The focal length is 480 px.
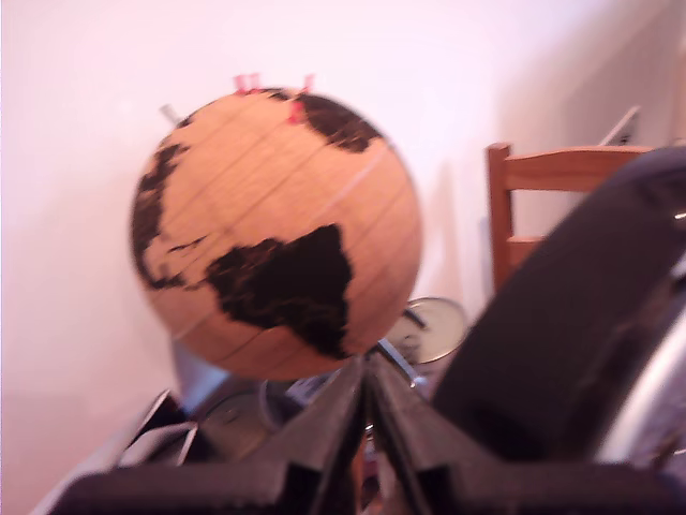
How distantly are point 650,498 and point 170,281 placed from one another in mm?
385

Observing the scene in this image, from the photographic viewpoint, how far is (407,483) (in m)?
0.081

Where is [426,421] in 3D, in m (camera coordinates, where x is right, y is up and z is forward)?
(0.015, -0.031, 0.092)

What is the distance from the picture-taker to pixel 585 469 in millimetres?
56

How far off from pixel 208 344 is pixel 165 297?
2.09 inches

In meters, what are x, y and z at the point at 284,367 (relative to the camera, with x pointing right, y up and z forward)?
(-0.053, -0.096, 0.417)

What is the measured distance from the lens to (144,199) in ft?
1.346

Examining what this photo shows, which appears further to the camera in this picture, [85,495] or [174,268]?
[174,268]

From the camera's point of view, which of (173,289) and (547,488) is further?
(173,289)

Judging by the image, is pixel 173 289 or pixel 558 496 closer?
pixel 558 496

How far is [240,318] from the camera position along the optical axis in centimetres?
38.7

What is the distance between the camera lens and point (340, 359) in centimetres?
42.5

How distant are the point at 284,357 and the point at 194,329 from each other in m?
0.078

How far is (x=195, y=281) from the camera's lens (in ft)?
1.262

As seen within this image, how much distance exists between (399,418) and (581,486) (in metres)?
0.044

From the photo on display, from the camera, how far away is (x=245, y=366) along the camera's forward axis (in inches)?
16.38

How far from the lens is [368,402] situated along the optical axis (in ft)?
0.391
